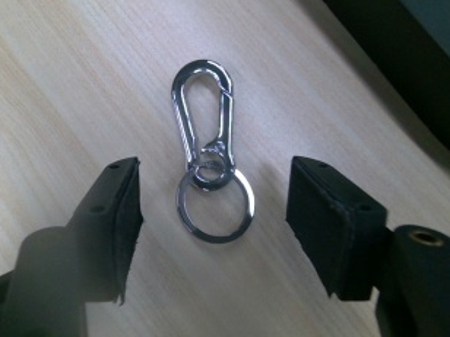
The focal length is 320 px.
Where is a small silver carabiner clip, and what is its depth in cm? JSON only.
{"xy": [218, 148], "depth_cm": 12.3}
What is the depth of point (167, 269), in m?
0.12
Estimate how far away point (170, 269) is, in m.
0.12
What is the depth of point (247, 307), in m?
0.12
